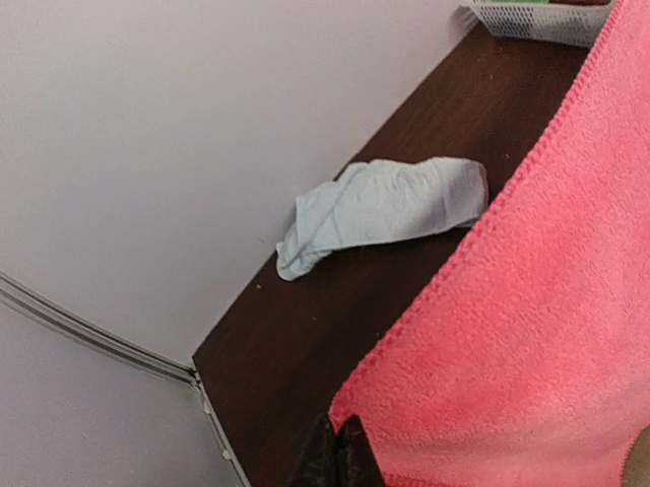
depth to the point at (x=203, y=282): 0.576 metres
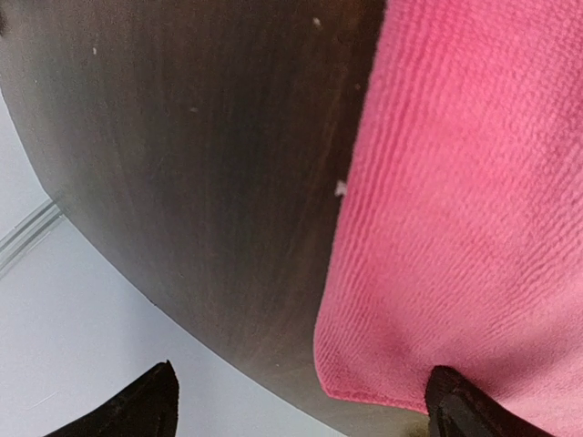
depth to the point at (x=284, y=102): 0.061 metres
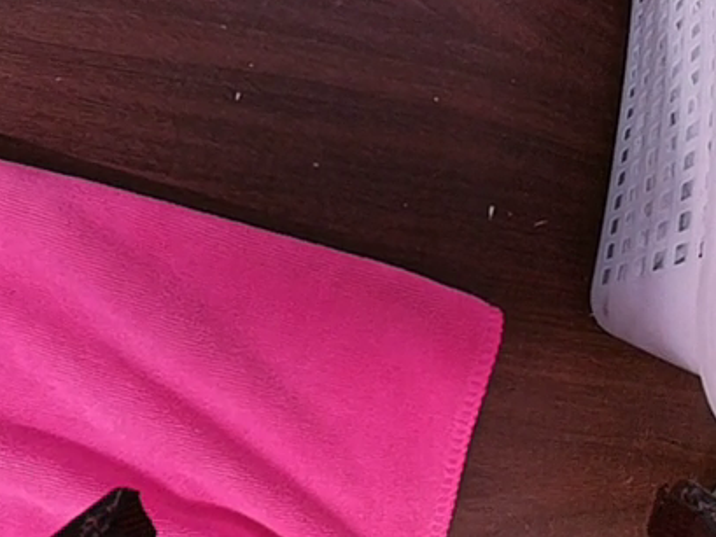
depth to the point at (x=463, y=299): 0.208 metres
